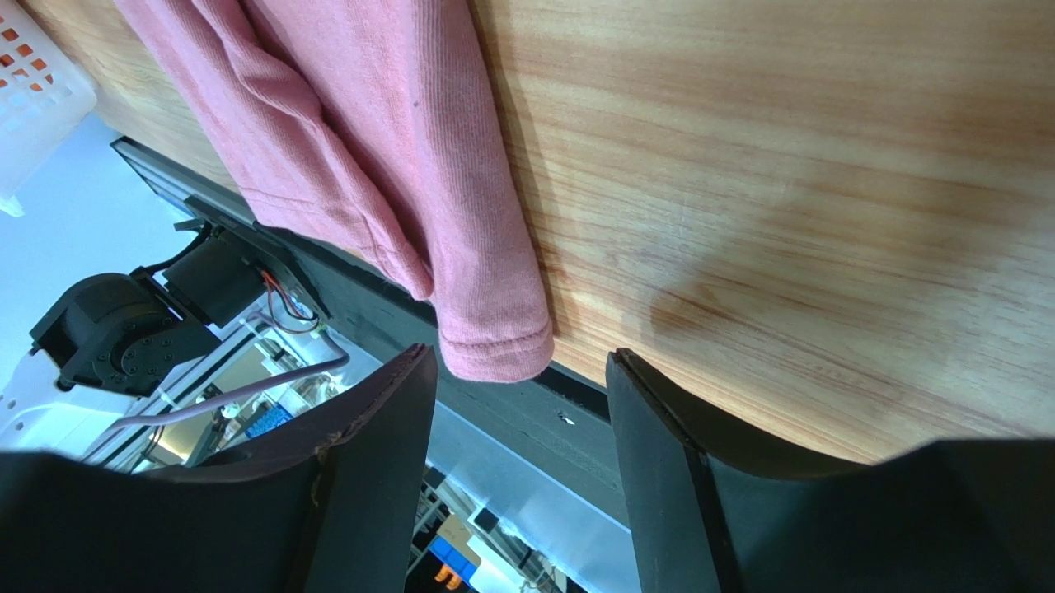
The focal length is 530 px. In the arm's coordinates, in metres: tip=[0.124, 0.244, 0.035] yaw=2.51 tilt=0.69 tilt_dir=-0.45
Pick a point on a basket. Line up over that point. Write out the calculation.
Basket: pixel (45, 87)
Going straight down, the gripper lands at: (573, 295)
Offset right in the picture ≈ -0.434 m
Offset up in the picture ≈ -0.098 m, ignoring height (the point only appears above the landing spot because of the viewpoint)
Picture right, in the arm's axes = (cos(yaw), sin(yaw)) = (cos(2.51), sin(2.51)) = (-0.807, 0.590)
Picture up, in the arm's axes = (-sin(yaw), cos(yaw)) = (-0.590, -0.807)
Move = offset right · picture right + offset up · picture up = -0.434 · (-0.807, 0.590) + (-0.098) · (-0.590, -0.807) = (0.408, -0.177) m
New position = tip + move = (0.124, 0.244) + (0.408, -0.177) = (0.532, 0.067) m
Distance to move = √(0.408² + (-0.177)²) = 0.445 m
Lined up before the move (within 0.02 m)? 0.445 ≥ 0.02, so no
